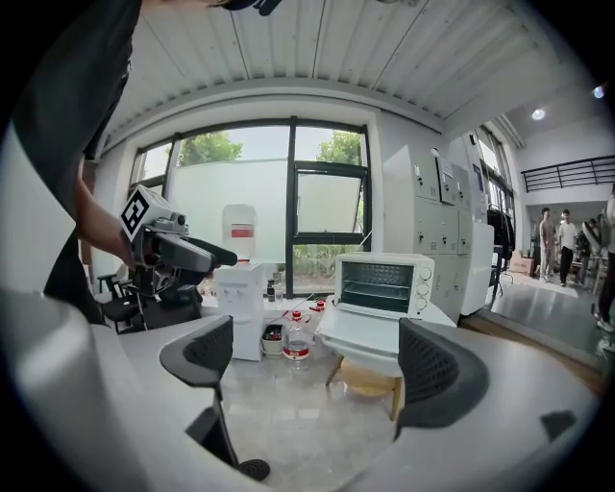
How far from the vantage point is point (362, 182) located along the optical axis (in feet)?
5.333

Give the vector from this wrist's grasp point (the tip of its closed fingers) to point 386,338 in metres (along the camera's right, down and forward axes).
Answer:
(0.278, 0.279, 0.325)

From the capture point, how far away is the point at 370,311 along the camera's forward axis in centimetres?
60.0

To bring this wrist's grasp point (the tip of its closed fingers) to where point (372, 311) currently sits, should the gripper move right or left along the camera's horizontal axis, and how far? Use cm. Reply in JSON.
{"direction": "right", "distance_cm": 28.6}

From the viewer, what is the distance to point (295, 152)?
155.6cm

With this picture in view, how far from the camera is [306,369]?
3.324 feet

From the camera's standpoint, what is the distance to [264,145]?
60.08 inches

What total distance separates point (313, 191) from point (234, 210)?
38.42 inches

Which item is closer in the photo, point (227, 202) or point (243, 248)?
point (243, 248)

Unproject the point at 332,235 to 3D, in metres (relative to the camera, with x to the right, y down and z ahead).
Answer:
(0.251, -0.111, 1.625)

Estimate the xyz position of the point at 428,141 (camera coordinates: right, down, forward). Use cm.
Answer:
(157.8, -140.1, 137.7)

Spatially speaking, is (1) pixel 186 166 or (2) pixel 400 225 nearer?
(2) pixel 400 225

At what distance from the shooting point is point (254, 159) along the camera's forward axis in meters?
1.528

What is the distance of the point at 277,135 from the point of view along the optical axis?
1525mm

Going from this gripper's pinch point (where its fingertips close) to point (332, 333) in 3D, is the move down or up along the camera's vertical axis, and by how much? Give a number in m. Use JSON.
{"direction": "down", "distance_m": 0.273}

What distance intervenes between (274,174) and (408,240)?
1.518 m

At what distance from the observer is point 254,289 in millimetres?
1043

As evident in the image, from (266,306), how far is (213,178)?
1.622 metres

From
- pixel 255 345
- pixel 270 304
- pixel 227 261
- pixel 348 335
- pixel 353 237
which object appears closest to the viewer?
pixel 227 261

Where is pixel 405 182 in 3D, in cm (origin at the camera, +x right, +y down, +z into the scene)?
(76.8, -51.9, 100.8)

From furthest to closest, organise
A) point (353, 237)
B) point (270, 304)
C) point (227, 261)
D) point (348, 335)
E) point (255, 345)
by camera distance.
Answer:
1. point (353, 237)
2. point (270, 304)
3. point (255, 345)
4. point (348, 335)
5. point (227, 261)

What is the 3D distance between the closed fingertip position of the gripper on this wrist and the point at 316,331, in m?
0.493

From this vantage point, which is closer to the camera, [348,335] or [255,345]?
[348,335]

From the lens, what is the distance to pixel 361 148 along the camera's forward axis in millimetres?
1628

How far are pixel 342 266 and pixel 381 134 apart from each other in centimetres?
161.8

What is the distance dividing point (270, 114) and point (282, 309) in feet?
7.426

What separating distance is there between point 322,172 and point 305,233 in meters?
0.765
